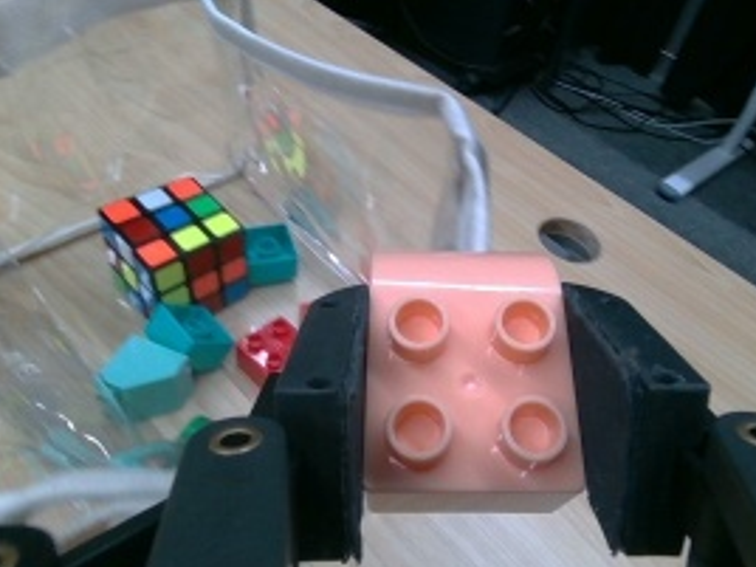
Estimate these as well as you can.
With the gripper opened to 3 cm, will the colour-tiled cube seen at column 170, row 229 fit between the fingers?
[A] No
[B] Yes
[A] No
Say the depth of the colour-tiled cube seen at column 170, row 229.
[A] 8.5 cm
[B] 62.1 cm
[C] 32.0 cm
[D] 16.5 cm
[C] 32.0 cm
